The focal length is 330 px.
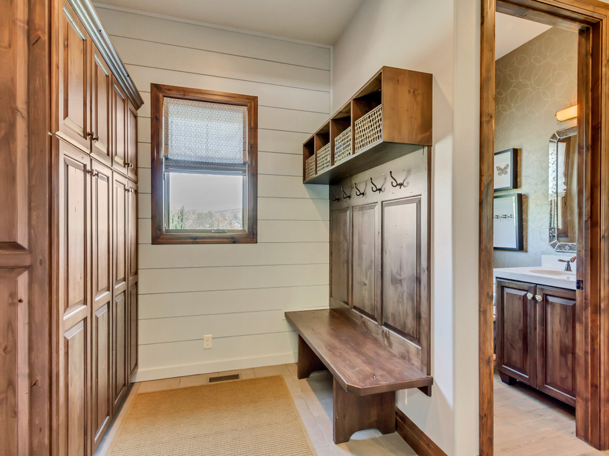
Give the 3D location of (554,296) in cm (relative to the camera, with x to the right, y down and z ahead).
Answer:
(166, 46, 214)

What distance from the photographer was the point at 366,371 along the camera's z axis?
1.73 m

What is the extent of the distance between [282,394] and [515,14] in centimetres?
282

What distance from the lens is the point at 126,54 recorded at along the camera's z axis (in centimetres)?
267

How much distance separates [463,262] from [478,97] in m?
0.81

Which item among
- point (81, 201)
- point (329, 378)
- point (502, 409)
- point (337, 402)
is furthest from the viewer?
point (329, 378)

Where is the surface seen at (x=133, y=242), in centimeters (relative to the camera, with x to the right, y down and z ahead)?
(-131, 11, 253)

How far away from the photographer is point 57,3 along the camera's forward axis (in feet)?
4.20

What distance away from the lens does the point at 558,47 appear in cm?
264

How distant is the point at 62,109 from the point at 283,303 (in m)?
2.18

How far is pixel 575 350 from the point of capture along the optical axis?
6.64ft

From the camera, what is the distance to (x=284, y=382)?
2631 millimetres

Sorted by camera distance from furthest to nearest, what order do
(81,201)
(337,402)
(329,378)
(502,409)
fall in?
(329,378) > (502,409) > (337,402) > (81,201)

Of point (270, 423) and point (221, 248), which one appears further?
point (221, 248)

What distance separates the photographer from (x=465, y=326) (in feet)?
5.16

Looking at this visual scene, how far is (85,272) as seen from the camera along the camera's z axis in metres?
1.58

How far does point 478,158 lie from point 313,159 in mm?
1436

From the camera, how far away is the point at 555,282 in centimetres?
211

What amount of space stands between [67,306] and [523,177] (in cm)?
353

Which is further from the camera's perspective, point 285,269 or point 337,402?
point 285,269

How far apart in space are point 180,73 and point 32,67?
5.51 feet

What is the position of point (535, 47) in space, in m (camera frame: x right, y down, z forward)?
(2.03, -1.59, 2.84)

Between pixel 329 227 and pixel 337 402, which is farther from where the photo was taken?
pixel 329 227
